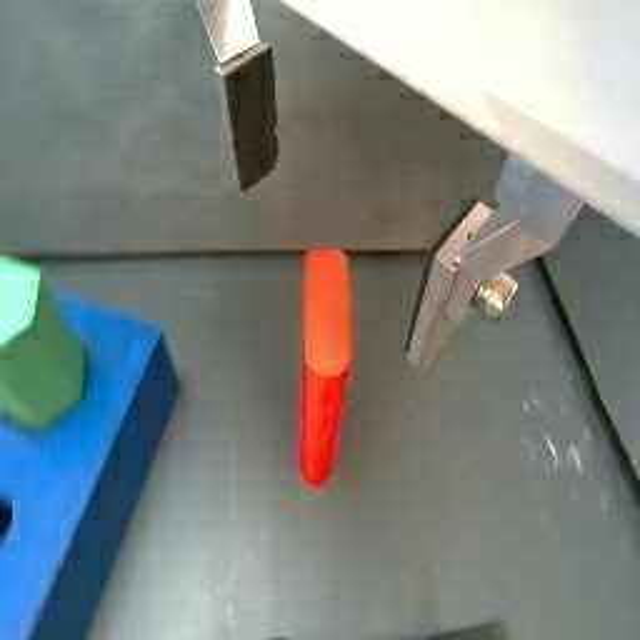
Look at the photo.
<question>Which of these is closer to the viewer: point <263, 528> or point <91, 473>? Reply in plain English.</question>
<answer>Of point <91, 473> and point <263, 528>, the one nearer the lens is point <91, 473>.</answer>
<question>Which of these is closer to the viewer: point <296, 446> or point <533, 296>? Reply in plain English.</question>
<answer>Of point <533, 296> and point <296, 446>, the one nearer the lens is point <296, 446>.</answer>
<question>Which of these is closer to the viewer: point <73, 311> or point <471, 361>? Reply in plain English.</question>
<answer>Of point <471, 361> and point <73, 311>, the one nearer the lens is point <73, 311>.</answer>
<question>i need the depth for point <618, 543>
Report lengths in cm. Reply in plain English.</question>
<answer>The scene depth at point <618, 543> is 23.1 cm.</answer>
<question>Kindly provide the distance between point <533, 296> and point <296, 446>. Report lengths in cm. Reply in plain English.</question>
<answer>The straight-line distance between point <533, 296> and point <296, 446> is 21.5 cm.</answer>
